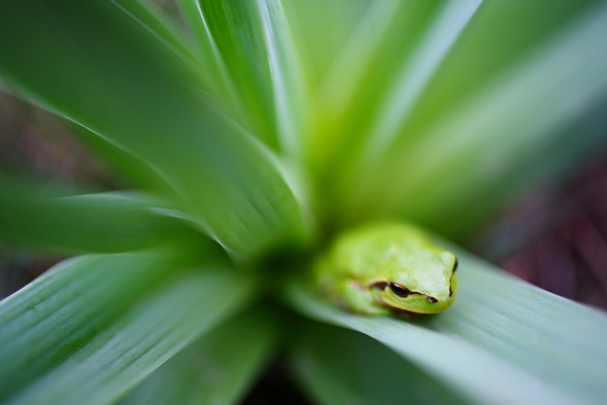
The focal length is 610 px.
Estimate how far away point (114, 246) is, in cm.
10.9
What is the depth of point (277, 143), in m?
0.14
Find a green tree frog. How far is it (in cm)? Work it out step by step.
Position in the image: (387, 271)
Edges: (315, 264), (456, 277)
Span in the image = sqrt((456 - 315)**2 + (277 - 264)**2) = 142 px
Actual span ~ 3.2 cm
Distance from the camera = focal length * actual span / span in the image = 610 * 3.2 / 142 = 13.7 cm
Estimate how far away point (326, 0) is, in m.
0.17
